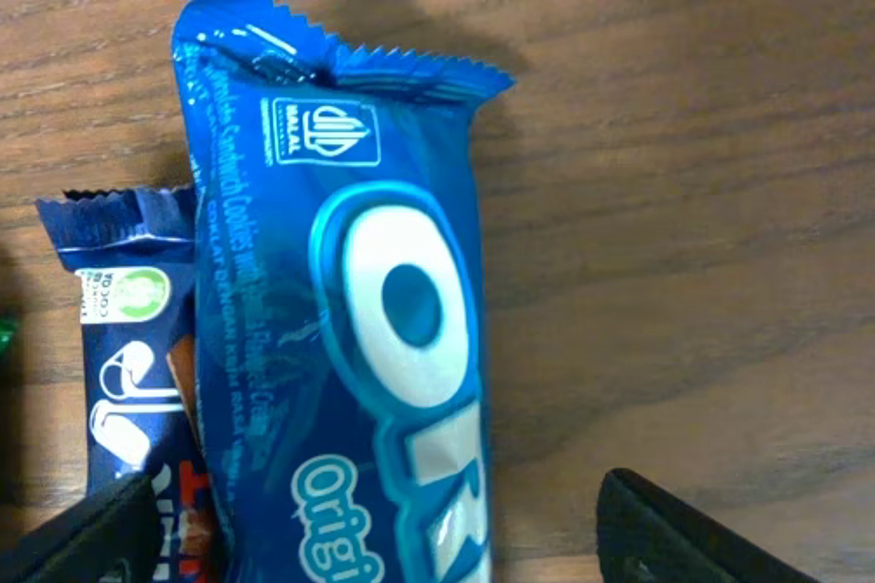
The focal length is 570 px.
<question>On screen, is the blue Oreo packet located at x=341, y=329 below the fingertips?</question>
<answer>no</answer>
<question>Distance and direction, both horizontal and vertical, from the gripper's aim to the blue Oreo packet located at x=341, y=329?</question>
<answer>0.1 inches left / 1.4 inches up</answer>
